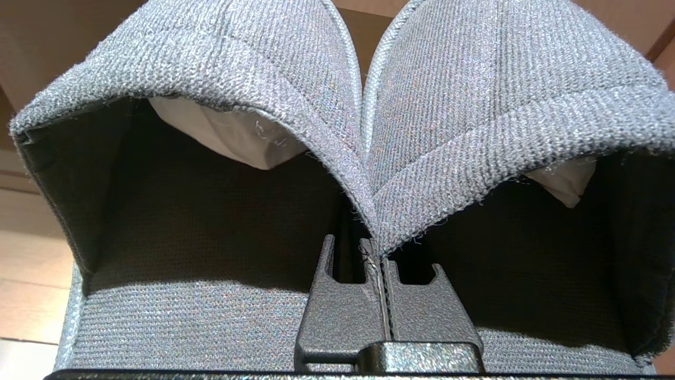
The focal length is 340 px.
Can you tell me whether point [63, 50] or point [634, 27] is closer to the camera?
Point [634, 27], it seems.
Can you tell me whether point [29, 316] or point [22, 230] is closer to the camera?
Point [29, 316], it seems.
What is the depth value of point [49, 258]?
It's about 79.7 cm away.
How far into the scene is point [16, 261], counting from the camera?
78.2 cm from the camera.
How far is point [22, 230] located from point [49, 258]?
Roughly 12.7 cm.
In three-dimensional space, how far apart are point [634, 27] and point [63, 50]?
They're about 115.9 cm apart.
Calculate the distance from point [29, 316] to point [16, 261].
approx 16.4 cm
